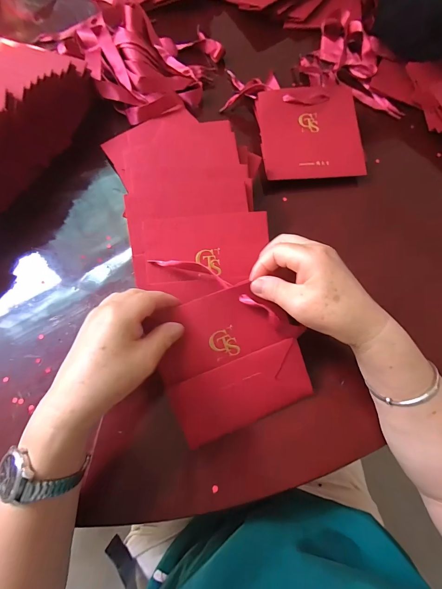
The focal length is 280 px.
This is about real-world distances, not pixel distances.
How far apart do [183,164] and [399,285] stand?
0.431 meters

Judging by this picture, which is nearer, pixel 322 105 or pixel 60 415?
pixel 60 415

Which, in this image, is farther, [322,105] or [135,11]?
[135,11]

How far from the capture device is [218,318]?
27.6 cm

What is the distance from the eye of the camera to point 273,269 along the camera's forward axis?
10.20 inches

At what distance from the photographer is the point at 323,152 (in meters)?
0.396

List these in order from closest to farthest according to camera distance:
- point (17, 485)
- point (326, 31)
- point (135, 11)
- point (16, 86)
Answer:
point (17, 485) → point (16, 86) → point (135, 11) → point (326, 31)

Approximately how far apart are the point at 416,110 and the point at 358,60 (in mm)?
142

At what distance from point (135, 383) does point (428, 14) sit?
641 millimetres

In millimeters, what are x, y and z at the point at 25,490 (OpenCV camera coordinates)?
(-129, 129, 184)

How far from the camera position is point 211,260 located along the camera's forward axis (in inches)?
12.31

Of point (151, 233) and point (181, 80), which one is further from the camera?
point (181, 80)

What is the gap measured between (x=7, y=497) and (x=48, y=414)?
0.054 metres

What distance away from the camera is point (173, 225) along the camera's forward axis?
1.032 feet

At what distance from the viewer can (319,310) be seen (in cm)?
22.8

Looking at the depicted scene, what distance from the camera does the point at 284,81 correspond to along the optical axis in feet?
1.613

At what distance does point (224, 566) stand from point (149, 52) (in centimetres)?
66.4

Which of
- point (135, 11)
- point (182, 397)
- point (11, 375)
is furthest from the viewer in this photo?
point (135, 11)

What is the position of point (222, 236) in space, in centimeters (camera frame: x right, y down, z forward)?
(0.2, -6.6, 31.7)

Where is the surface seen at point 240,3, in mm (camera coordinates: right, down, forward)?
(39, -580, 557)

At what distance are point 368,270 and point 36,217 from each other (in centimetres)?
59.5

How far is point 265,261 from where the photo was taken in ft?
0.854

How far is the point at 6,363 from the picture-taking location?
1.001ft
